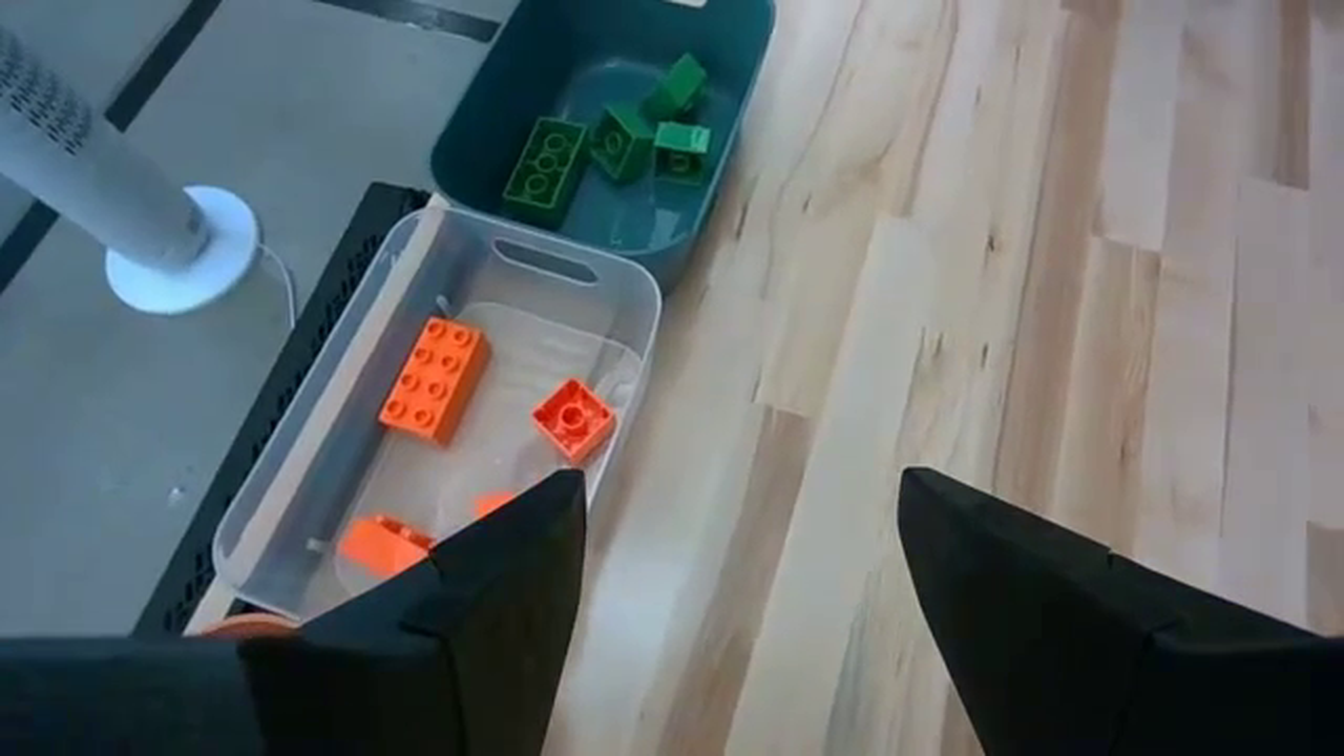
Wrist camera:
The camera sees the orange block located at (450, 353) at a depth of 37 cm.
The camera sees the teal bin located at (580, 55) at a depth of 46 cm.
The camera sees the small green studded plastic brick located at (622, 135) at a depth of 41 cm.
